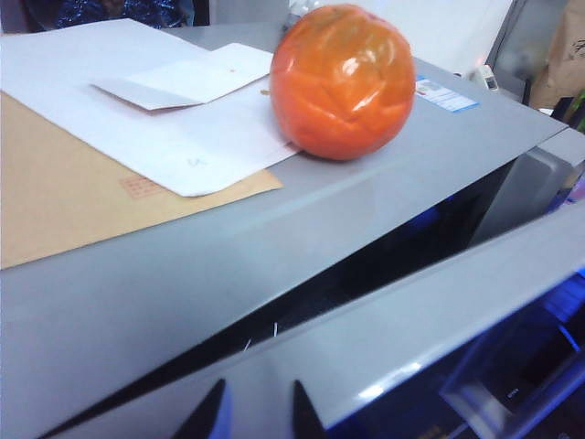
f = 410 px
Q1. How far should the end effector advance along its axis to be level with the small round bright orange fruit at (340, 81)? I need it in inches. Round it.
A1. 5 in

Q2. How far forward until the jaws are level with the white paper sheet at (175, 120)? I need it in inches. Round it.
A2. 6 in

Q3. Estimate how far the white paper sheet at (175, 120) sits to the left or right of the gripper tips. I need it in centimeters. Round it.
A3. 6 cm to the left

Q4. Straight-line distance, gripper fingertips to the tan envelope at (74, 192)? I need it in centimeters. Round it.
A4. 12 cm

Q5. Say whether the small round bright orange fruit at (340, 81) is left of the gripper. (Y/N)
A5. N

